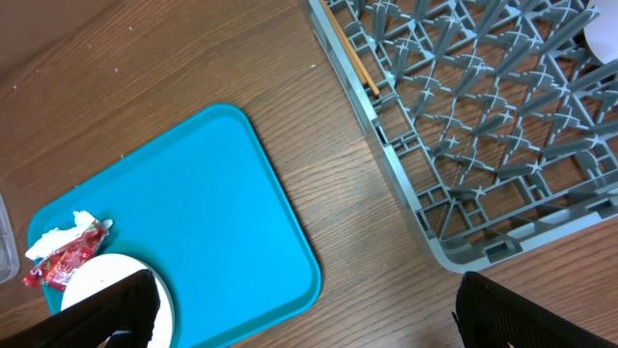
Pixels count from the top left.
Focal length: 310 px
- Which way along the left-right axis of the frame is the hand from the grey dish rack at (x=494, y=155)? Format: JSON
- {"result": "left"}
- Give the horizontal direction the teal tray at (x=189, y=196) has to move in to be centred in the image. Format: JSON
- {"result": "right"}
- Will the fingertips go beyond the teal tray at (x=189, y=196) if the gripper is pushed forward 6 in? Format: JSON
- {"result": false}
